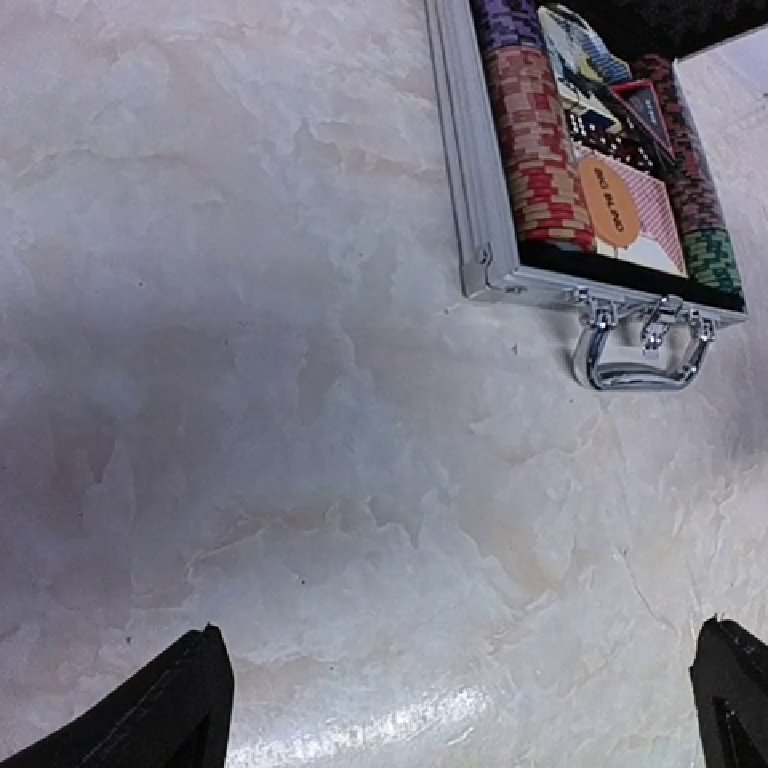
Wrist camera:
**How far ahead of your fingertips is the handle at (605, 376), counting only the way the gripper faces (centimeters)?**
18 cm

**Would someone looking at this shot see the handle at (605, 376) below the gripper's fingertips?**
no

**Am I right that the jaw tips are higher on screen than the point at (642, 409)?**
no

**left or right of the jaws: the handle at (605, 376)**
right

